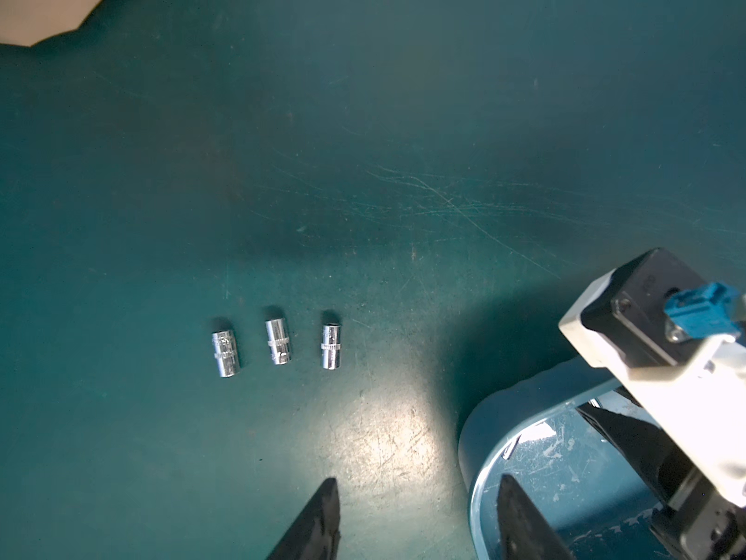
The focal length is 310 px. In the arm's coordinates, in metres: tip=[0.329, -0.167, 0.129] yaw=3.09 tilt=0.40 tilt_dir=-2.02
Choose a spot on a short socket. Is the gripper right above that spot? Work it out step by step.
Short socket: pixel (332, 329)
Where the gripper would land: (393, 354)
Gap right in the image ≈ -0.037 m
Gap up in the image ≈ 0.019 m
Image right, in the arm's axes = (cos(yaw), sin(yaw)) = (cos(3.09), sin(3.09)) = (-0.999, 0.052)
Image up, in the arm's axes = (-sin(yaw), cos(yaw)) = (-0.052, -0.999)
Move = gap right * image right + gap up * image up = -0.037 * (-0.999, 0.052) + 0.019 * (-0.052, -0.999) = (0.036, -0.021) m
Target = tip + move = (0.329, -0.167) + (0.036, -0.021) = (0.365, -0.188) m
Distance to move = sqrt(0.036^2 + (-0.021)^2) = 0.042 m
Lined up (within 0.02 m)? 0.042 >= 0.02, so no
